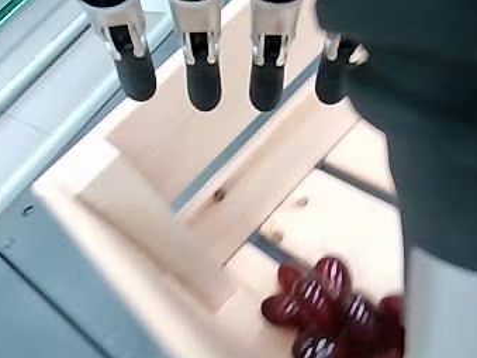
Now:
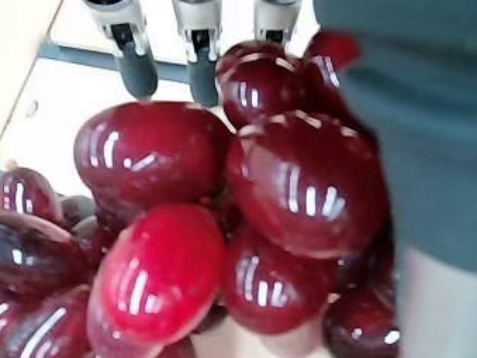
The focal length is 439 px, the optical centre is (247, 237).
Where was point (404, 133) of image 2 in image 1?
on the gripper
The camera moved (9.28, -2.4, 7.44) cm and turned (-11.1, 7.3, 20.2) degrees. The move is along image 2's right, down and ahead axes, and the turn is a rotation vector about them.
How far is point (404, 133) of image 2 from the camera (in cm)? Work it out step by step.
Match in image 1: it moves with the camera, so can't triangulate
Depth ≈ 5.9 cm
